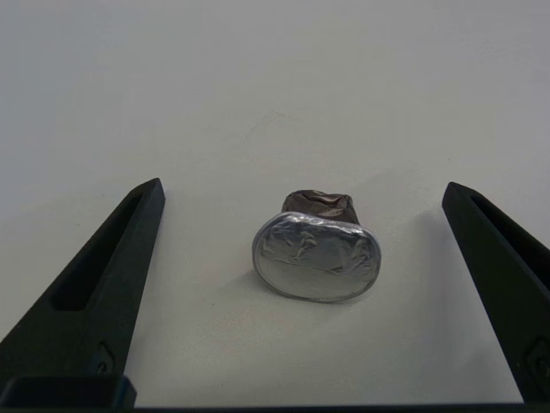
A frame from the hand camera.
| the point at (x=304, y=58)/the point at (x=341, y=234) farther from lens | the point at (x=304, y=58) |
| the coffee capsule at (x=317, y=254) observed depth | 101 mm |
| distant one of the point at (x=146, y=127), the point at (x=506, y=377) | the point at (x=146, y=127) |
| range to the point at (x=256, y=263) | 107 mm |
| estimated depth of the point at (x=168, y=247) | 123 mm |
